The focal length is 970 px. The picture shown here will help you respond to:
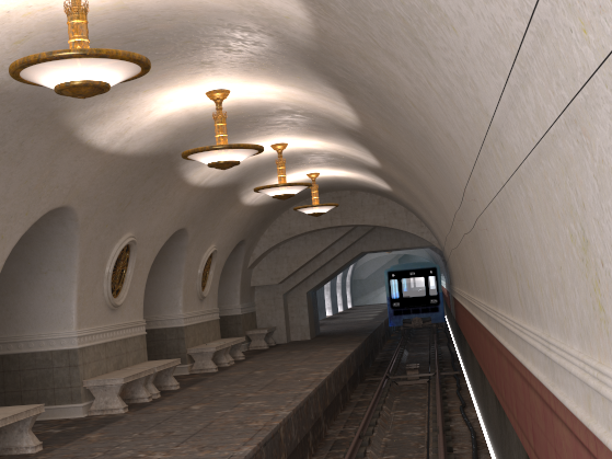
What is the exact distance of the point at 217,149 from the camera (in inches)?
444

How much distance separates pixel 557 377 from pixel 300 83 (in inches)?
273

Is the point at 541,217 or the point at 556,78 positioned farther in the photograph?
the point at 541,217

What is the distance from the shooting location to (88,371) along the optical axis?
14077 millimetres

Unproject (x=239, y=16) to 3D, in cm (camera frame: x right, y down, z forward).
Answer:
(-56, -179, 815)

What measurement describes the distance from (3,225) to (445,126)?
20.6ft

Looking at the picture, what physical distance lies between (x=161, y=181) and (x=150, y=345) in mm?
5653

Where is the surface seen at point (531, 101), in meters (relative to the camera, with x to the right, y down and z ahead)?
(0.72, -0.41, 3.12)

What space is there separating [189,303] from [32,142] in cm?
1033

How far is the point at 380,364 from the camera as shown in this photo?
29896 mm

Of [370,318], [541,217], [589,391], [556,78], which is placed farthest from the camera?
[370,318]

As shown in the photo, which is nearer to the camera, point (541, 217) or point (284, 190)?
point (541, 217)

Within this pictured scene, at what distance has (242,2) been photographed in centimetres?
759

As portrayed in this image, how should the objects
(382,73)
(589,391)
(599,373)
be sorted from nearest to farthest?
(599,373) < (589,391) < (382,73)

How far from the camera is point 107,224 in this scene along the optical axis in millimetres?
14227

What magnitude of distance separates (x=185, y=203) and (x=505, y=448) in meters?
8.26

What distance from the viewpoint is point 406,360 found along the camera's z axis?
31.6 metres

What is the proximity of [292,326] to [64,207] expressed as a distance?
54.4ft

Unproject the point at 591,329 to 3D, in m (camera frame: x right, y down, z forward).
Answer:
(0.95, 0.33, 3.25)

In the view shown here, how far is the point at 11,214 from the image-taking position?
1100 centimetres

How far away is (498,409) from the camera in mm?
11512

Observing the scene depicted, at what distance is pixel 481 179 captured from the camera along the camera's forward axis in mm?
6001

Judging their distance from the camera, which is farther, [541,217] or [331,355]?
[331,355]
